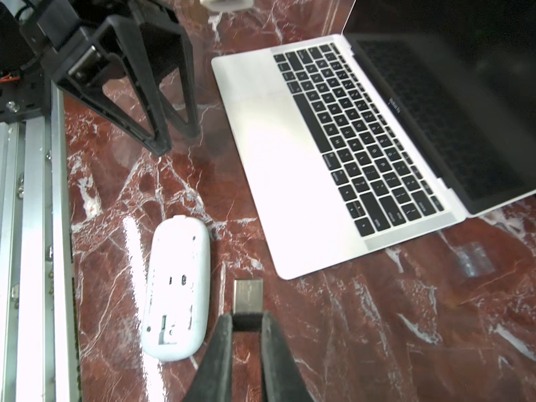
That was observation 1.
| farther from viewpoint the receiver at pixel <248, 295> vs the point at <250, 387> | The receiver at pixel <248, 295> |
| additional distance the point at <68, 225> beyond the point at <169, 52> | 0.037 meters |
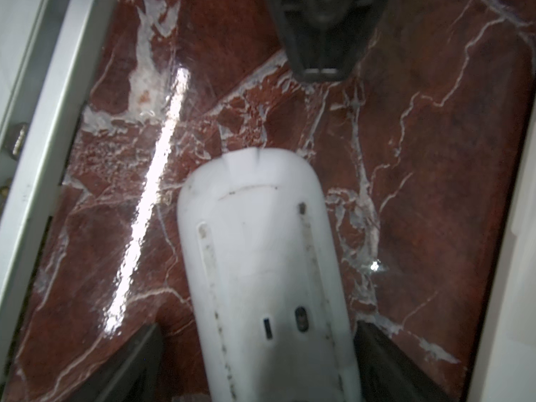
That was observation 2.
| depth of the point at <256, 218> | 0.078 meters |
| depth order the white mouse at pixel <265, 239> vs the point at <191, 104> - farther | The point at <191, 104> |
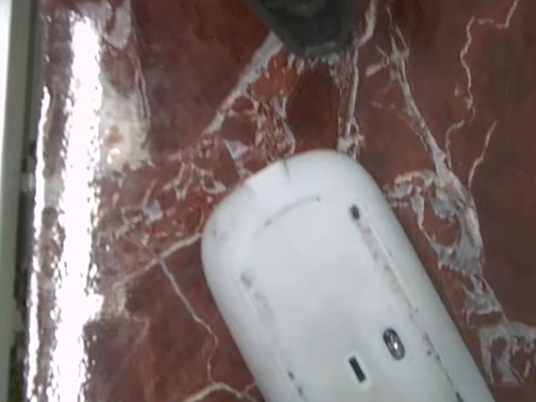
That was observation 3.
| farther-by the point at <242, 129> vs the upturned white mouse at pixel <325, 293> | 0.033 meters |
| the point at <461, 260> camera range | 0.173 meters |
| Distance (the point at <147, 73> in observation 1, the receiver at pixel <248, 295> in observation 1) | 0.144 meters |
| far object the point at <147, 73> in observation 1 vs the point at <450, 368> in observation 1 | The point at <450, 368> in observation 1 |
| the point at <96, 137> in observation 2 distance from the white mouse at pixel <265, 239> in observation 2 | 0.082 meters |
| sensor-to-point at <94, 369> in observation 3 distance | 0.171 meters |
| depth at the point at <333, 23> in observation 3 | 0.134 meters |
